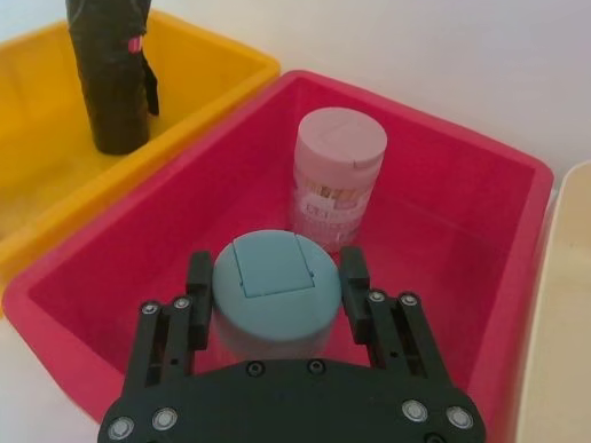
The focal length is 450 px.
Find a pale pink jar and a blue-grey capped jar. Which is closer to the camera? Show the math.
Pale pink jar: at (338, 180), depth ≈ 24.0 cm
Blue-grey capped jar: at (275, 298), depth ≈ 15.9 cm
Comparison: 15.9 < 24.0
Closer to the camera: blue-grey capped jar
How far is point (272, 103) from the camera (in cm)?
30.0
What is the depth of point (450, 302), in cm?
26.5
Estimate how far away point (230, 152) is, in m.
0.278
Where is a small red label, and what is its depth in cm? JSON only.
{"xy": [133, 47], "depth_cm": 29.4}
